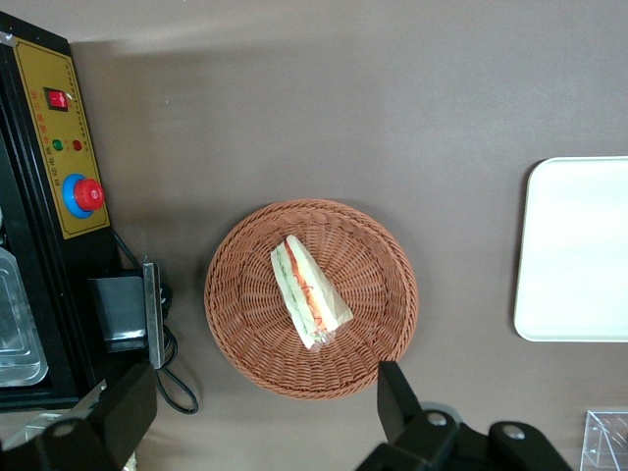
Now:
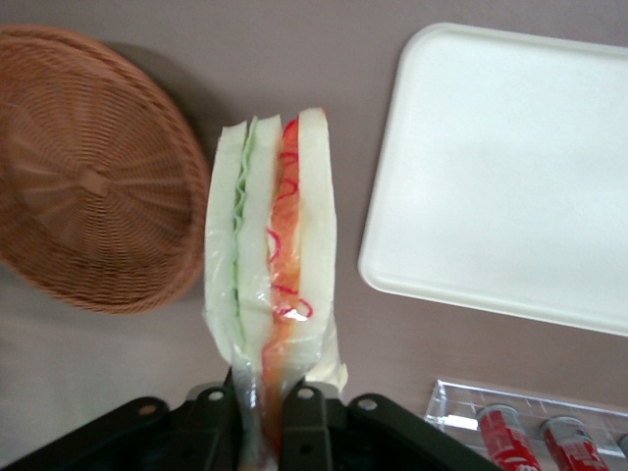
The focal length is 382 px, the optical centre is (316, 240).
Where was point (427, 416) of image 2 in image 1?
[583, 447]
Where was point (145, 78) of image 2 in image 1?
[373, 219]
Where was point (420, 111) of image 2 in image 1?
[543, 209]
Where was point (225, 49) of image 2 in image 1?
[406, 192]
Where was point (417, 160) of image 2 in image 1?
[546, 241]
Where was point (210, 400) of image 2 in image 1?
on the gripper
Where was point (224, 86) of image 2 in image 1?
[405, 215]
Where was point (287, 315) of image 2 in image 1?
out of view
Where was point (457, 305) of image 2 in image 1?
[592, 342]
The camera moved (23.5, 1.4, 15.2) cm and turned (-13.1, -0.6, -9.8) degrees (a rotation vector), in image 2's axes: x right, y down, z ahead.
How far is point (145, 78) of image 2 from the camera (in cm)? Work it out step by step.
In image 1: (373, 219)
Lens distortion: small
Without the rotation = (373, 219) rotated by (13.1, 0.6, 9.8) degrees = (390, 140)
Parallax in x = 390 - 145 = 245 px
Pixels from centre = 390 - 316 = 74 px
Depth = (focal length * move right - pixels from centre * move ahead) / parallax = (382 * 23.5 - 74 * 15.2) / 245 = (8977 - 1124.8) / 245 = 7852.2 / 245 = 32.0 cm
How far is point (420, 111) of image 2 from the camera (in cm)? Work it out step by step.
In image 1: (543, 209)
Lens distortion: small
Without the rotation = (543, 209) rotated by (13.1, 0.6, 9.8) degrees = (566, 160)
Parallax in x = 566 - 420 = 146 px
Pixels from centre = 566 - 316 = 250 px
Depth = (focal length * move right - pixels from centre * move ahead) / parallax = (382 * 23.5 - 250 * 15.2) / 146 = (8977 - 3800) / 146 = 5177 / 146 = 35.5 cm
